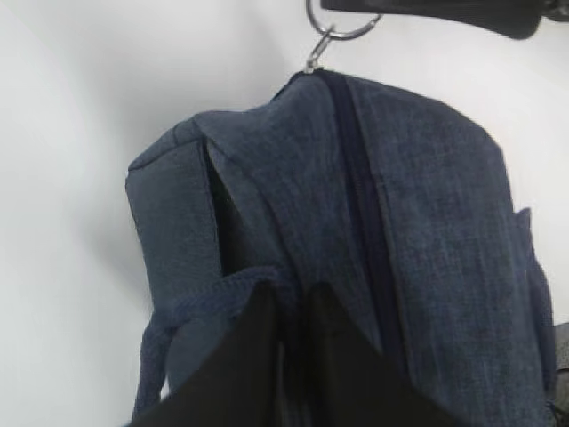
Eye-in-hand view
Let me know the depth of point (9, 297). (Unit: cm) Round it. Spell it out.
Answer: Twenty-six centimetres.
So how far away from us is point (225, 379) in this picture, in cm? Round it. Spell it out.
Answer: Seven centimetres.
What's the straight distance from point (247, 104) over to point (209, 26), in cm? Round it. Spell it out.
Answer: Six centimetres.
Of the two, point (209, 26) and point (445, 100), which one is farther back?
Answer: Point (445, 100).
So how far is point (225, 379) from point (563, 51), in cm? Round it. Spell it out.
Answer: Forty-six centimetres.
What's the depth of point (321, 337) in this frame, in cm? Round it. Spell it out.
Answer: Nine centimetres.
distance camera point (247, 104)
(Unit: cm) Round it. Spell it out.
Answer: Thirty-one centimetres.
